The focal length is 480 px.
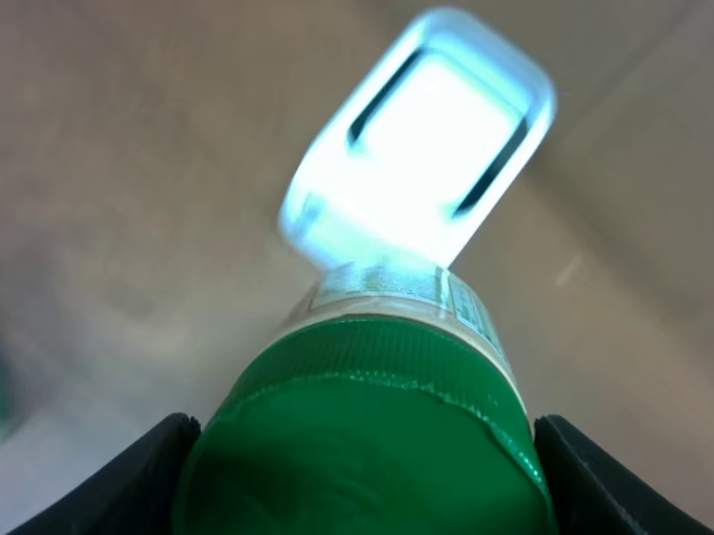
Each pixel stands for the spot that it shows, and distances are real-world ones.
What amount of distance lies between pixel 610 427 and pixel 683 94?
0.627ft

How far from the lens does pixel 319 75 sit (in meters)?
0.324

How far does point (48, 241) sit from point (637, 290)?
1.164ft

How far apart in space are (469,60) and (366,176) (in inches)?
3.13

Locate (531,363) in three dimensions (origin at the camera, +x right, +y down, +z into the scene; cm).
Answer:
(10.4, 5.7, 28.2)

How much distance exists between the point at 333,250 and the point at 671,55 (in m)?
0.206

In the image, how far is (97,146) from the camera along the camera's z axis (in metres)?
0.272

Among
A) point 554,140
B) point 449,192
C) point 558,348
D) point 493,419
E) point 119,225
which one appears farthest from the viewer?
point 554,140

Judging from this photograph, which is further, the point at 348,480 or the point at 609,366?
the point at 609,366

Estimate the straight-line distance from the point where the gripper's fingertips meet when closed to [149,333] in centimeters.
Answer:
18.2

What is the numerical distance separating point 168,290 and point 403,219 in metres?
0.126

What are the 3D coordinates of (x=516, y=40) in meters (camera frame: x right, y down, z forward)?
(0.103, -0.146, 0.305)

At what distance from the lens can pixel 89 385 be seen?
229mm

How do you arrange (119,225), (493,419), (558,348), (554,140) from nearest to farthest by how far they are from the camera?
(493,419) → (119,225) → (558,348) → (554,140)

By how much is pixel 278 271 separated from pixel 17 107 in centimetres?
16.9

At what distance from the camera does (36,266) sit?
0.796 ft

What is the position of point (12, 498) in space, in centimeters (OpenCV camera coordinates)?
(-14.4, 9.7, 20.8)

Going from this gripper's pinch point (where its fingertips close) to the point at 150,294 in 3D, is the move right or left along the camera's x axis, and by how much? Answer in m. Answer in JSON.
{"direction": "left", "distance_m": 0.108}

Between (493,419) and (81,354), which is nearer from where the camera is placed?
(493,419)

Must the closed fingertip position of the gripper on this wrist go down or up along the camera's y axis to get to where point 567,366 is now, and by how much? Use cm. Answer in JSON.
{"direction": "down", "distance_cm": 2.6}

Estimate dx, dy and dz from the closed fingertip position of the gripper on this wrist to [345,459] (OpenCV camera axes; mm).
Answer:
(-6, -6, -24)

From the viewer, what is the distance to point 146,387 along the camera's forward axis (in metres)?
0.234

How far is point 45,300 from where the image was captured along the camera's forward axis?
238mm

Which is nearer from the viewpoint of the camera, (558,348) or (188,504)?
(188,504)

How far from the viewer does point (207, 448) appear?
0.244 feet

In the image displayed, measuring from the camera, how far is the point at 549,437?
8.5 cm

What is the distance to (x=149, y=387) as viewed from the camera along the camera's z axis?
234 millimetres
